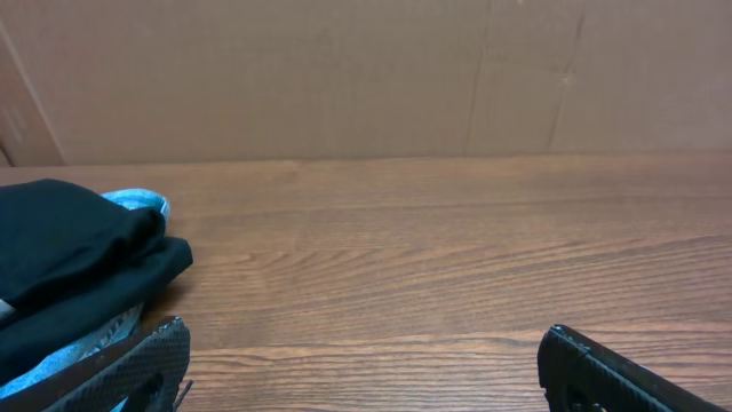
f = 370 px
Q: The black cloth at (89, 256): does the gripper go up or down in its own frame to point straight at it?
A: Down.
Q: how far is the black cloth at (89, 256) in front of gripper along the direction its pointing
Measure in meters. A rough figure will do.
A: About 0.14 m.
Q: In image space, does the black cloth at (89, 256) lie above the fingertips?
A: Yes.
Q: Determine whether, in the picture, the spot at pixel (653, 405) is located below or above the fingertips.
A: Below.
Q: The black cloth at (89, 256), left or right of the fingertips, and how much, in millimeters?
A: Left by 189 mm.
